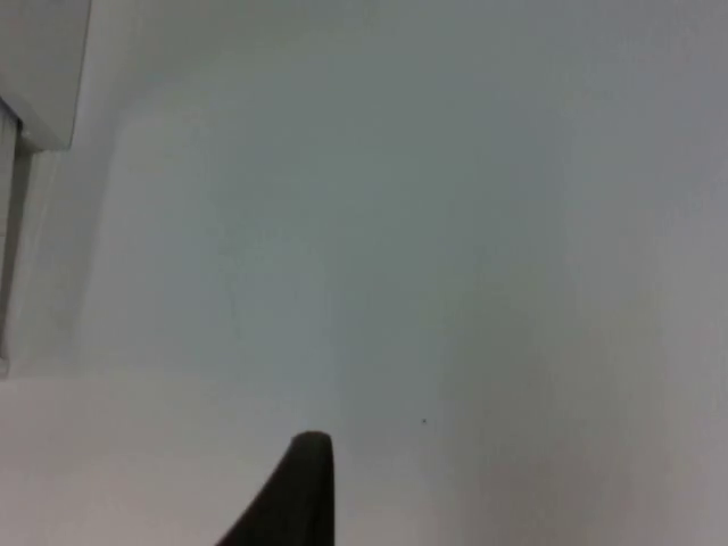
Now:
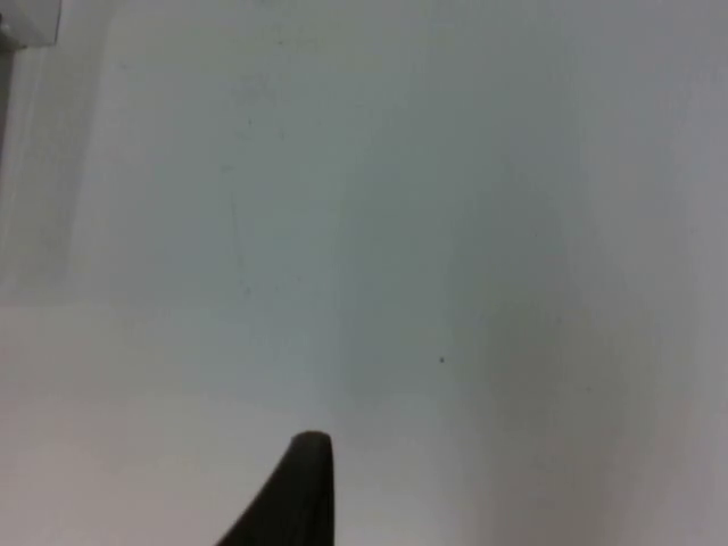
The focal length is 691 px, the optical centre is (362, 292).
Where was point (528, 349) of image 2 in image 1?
[507, 409]
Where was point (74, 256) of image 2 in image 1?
[84, 337]
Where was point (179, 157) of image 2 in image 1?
[182, 244]
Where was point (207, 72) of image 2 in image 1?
[208, 169]
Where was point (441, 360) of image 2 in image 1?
[428, 421]
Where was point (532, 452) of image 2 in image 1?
[516, 506]
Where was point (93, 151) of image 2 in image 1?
[104, 241]
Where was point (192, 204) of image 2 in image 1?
[195, 285]
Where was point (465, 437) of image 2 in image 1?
[453, 494]
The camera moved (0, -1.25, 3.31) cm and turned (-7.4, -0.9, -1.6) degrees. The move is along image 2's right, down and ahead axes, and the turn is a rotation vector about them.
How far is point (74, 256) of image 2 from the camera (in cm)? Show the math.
Same point in image 1: (84, 337)
Lens distortion: small
Without the rotation = (84, 337) rotated by (7.4, 0.9, 1.6) degrees = (96, 240)
Disparity in x = 96 − 74 = 22 px
Pixels from centre = 96 − 362 = -266 px
Depth = (focal length × move right − pixels from centre × move ahead) / disparity = (691 × 0 − (-266) × 3.31) / 22 = (0 − (-880.46)) / 22 = 880.46 / 22 = 40.0 cm
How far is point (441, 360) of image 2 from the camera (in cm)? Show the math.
Same point in image 1: (428, 421)
Lens distortion: small
Without the rotation = (428, 421) rotated by (7.4, 0.9, 1.6) degrees = (436, 332)
Disparity in y = 332 − 360 = -28 px
Pixels from centre = 332 − 292 = 40 px
Depth = (focal length × move down − pixels from centre × move ahead) / disparity = (691 × (-1.25) − 40 × 3.31) / (-28) = (-863.75 − 132.4) / (-28) = -996.15 / (-28) = 35.6 cm
